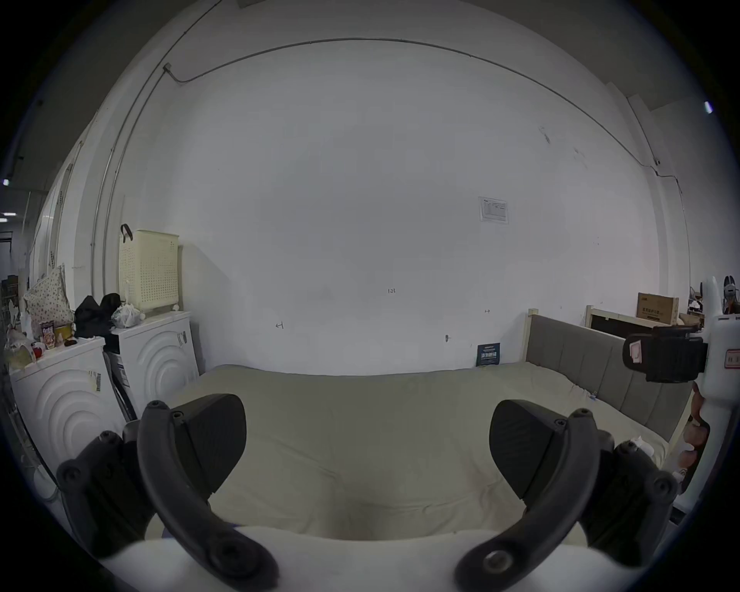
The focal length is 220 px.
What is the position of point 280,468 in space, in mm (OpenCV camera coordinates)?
(-258, 493, 466)

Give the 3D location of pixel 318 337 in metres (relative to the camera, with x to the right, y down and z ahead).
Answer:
(-0.292, 0.230, 1.210)

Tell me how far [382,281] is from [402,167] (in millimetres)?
686

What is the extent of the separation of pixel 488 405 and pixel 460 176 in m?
1.259

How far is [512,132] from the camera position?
108.4 centimetres

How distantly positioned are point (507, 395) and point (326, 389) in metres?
0.875

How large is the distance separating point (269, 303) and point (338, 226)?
59.3 centimetres

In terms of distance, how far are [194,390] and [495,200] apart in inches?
79.20

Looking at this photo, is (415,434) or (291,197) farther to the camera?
(291,197)

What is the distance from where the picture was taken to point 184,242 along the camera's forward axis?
1.122 meters

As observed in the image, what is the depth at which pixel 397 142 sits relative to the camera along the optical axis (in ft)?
3.644

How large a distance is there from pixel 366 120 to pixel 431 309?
1252mm

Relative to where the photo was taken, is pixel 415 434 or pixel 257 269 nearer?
pixel 415 434

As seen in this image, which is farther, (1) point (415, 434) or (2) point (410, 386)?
(2) point (410, 386)

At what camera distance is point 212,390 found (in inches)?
32.53

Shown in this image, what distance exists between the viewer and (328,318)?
1.203 meters

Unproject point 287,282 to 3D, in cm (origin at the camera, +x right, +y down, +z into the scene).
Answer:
(-46.7, -8.3, 118.0)

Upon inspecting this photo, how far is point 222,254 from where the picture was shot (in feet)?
3.767

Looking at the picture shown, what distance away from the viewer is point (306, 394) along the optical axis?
3.084ft

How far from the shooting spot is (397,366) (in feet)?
4.049

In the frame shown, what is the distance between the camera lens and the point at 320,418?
0.750 m
